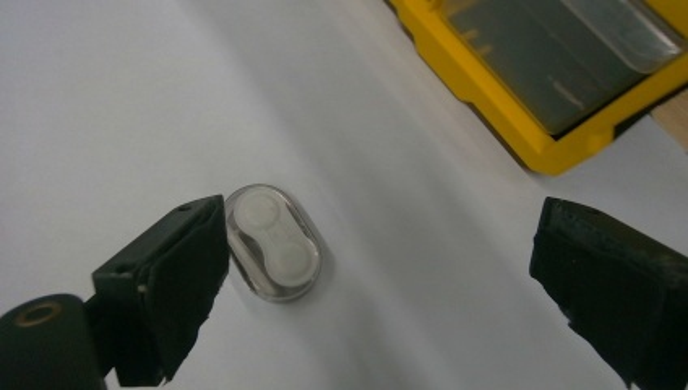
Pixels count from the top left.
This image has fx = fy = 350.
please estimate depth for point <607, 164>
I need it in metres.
0.250

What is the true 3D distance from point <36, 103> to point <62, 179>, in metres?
0.053

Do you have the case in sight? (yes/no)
Yes

